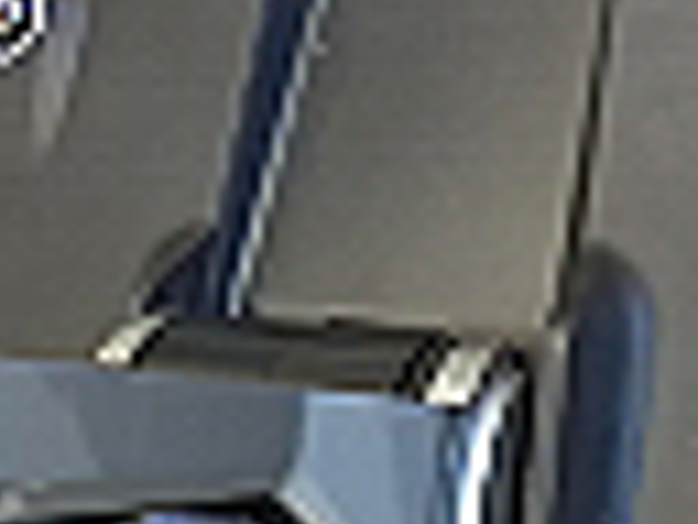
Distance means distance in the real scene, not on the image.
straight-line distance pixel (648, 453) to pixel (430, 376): 0.102 metres
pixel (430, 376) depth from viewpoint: 0.350 metres
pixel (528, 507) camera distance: 0.364 metres
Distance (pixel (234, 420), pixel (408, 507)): 0.095 metres
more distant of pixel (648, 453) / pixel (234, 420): Pixel (648, 453)
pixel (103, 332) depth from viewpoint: 0.524 metres
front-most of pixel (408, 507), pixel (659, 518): Pixel (408, 507)
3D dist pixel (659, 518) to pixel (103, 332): 0.298 metres
